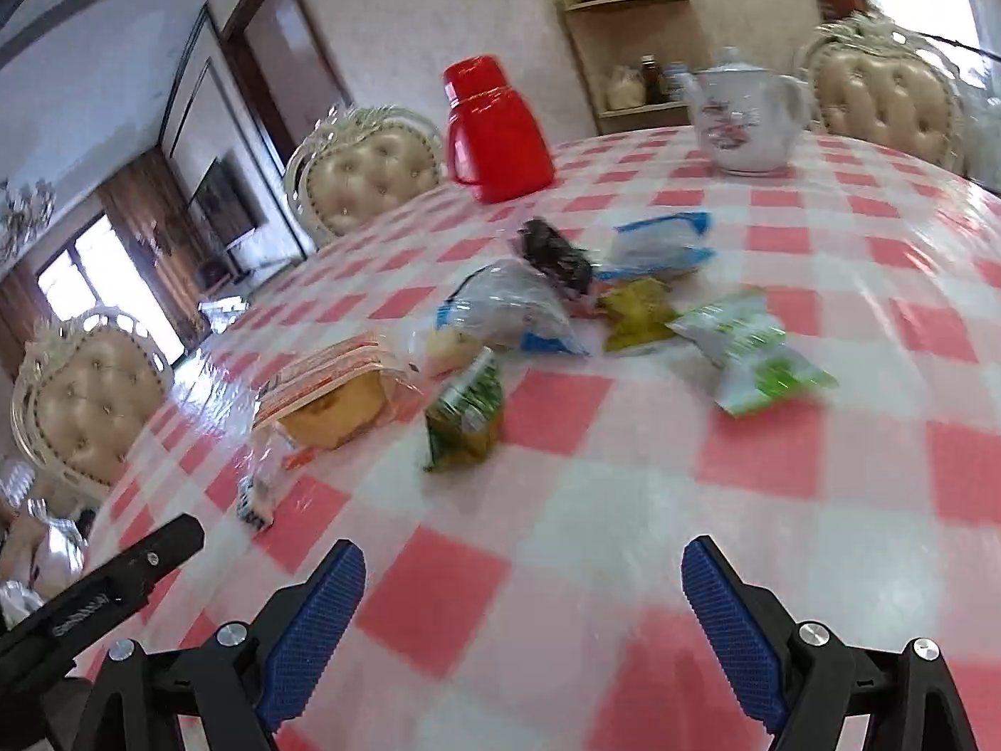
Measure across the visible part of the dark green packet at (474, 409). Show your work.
True size ≈ 3.7 cm
Edges: (425, 410), (502, 409)
Size in pixels = √((502 - 425)² + (410 - 409)²) = 77 px
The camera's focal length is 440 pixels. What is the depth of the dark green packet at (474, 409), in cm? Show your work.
Depth = focal length · true size / size in pixels = 440 · 3.7 / 77 = 21.1 cm
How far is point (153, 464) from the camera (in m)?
0.376
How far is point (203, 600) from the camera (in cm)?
20.3
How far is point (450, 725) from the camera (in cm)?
12.8
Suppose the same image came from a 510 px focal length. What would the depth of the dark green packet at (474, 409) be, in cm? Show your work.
Depth = focal length · true size / size in pixels = 510 · 3.7 / 77 = 24.5 cm
